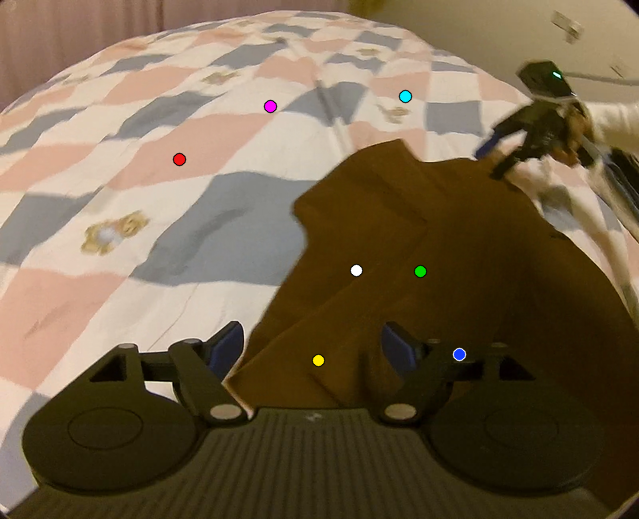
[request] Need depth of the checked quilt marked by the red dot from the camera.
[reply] 29.1 centimetres
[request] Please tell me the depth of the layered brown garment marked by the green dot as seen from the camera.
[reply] 23.9 centimetres
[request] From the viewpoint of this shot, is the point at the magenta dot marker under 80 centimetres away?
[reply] Yes
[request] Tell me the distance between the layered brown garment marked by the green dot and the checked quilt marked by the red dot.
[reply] 26.9 centimetres
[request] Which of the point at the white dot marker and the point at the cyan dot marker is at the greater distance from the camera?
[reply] The point at the cyan dot marker
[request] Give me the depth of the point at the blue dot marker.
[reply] 8.7 centimetres
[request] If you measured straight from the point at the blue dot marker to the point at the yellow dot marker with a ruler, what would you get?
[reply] 11.7 centimetres
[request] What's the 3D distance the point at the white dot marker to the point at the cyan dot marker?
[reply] 43.0 centimetres
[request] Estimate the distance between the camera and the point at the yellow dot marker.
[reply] 18.9 centimetres
